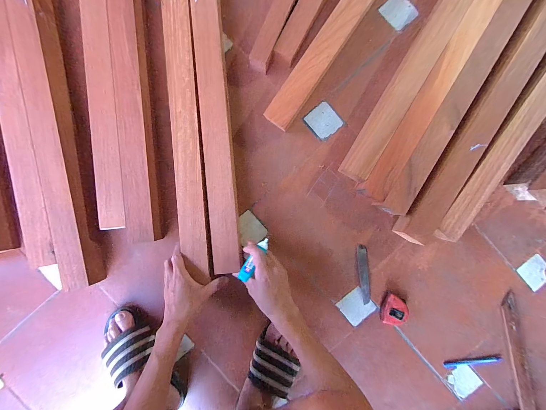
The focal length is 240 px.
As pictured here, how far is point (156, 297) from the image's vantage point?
0.539 m

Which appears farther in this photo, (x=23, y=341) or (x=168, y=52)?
(x=23, y=341)

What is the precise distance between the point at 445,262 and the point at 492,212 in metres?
0.159

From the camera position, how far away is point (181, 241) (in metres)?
0.492

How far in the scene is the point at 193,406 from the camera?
54.6 cm

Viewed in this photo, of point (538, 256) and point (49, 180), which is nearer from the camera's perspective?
point (49, 180)

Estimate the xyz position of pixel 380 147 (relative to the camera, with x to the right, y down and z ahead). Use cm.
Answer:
(22.8, -12.1, 49.6)

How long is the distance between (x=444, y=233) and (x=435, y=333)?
10.02 inches

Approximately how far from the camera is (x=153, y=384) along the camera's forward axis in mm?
365

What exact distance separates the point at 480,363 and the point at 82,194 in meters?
1.001

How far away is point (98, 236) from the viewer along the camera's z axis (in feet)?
1.737

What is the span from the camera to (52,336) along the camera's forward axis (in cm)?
54.7

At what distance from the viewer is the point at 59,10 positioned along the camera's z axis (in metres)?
0.549

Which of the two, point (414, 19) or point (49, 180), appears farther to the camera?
point (414, 19)

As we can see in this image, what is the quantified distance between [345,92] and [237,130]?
0.885 feet

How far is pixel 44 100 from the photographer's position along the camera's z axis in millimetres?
483

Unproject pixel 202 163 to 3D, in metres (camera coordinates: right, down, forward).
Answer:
(-0.148, -0.086, 0.492)

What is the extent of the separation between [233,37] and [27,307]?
2.562ft

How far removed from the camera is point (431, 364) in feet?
1.827

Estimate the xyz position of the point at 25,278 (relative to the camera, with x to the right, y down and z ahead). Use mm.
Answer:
(-563, 166, 534)

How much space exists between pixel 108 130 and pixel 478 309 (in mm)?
935
